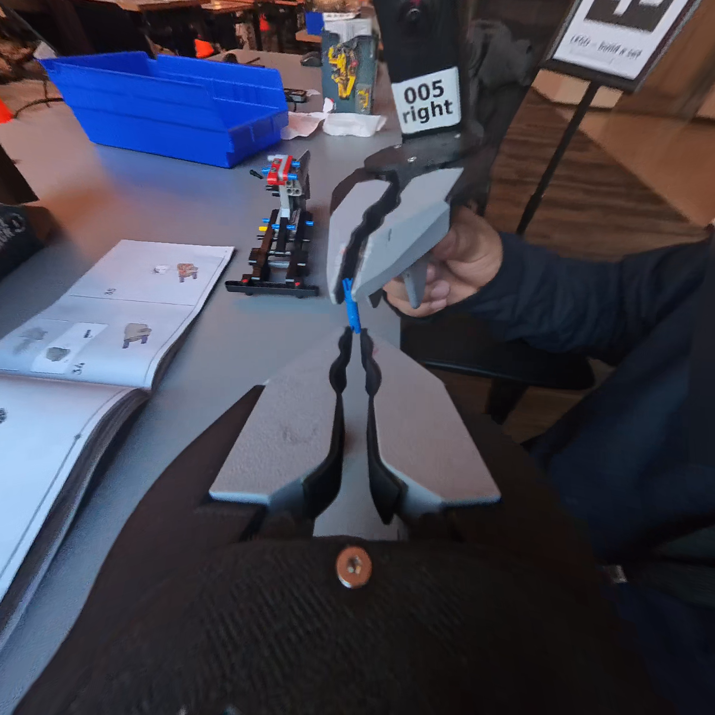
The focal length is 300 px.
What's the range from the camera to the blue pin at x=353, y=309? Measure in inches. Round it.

I'd estimate 5 in.

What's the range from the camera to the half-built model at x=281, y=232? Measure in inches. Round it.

I'd estimate 12 in.

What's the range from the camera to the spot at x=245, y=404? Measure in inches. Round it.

I'd estimate 3 in.

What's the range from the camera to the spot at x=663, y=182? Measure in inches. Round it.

I'd estimate 107 in.

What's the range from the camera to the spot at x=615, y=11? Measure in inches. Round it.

I'd estimate 25 in.

